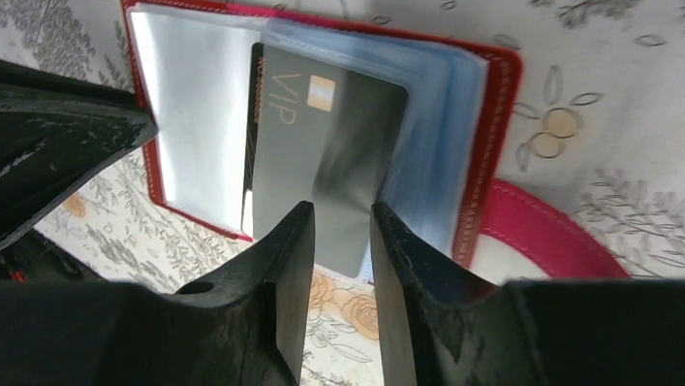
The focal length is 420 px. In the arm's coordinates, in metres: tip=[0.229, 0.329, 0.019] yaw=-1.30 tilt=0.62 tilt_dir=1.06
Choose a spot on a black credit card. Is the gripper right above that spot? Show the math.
Black credit card: pixel (326, 112)
Going straight down, the gripper lands at: (349, 201)
Error right in the picture ≈ -0.008 m
Error up in the picture ≈ 0.033 m
Picture right, in the arm's axes = (cos(yaw), sin(yaw)) = (cos(-1.30), sin(-1.30)) = (0.267, -0.964)
Picture up, in the arm's axes = (-sin(yaw), cos(yaw)) = (0.964, 0.267)
Move = error right × picture right + error up × picture up = -0.008 × (0.267, -0.964) + 0.033 × (0.964, 0.267) = (0.030, 0.017) m
Goal = tip + move = (0.229, 0.329) + (0.030, 0.017) = (0.259, 0.346) m
Length of the move = √(0.030² + 0.017²) = 0.034 m
Lined up (within 0.02 m)? 0.034 ≥ 0.02, so no
